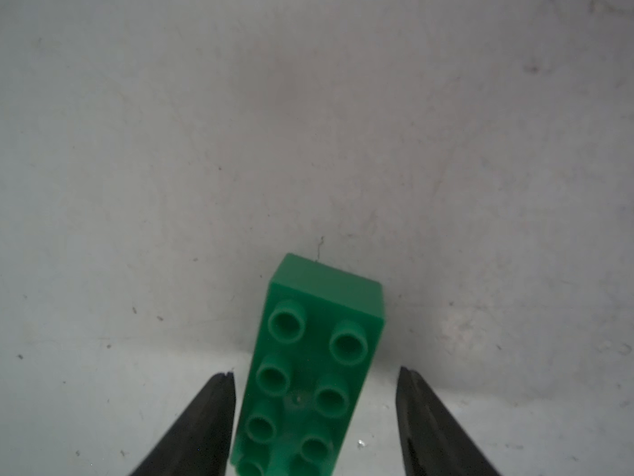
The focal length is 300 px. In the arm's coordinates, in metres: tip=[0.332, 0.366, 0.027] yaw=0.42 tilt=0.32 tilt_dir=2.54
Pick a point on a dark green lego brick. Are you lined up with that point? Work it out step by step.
Dark green lego brick: at (322, 322)
Going straight down, the gripper lands at: (315, 390)
Gap right in the picture: about 0.003 m
Gap up in the picture: about 0.029 m
Picture right, in the arm's axes = (cos(yaw), sin(yaw)) = (cos(0.42), sin(0.42)) = (0.913, 0.408)
Picture up, in the arm's axes = (-sin(yaw), cos(yaw)) = (-0.408, 0.913)
Move = gap right * picture right + gap up * picture up = 0.003 * (0.913, 0.408) + 0.029 * (-0.408, 0.913) = (-0.009, 0.028) m
New position = tip + move = (0.332, 0.366) + (-0.009, 0.028) = (0.323, 0.394) m
Distance to move = sqrt((-0.009)^2 + 0.028^2) = 0.029 m
Lined up (within 0.02 m)? 0.029 >= 0.02, so no
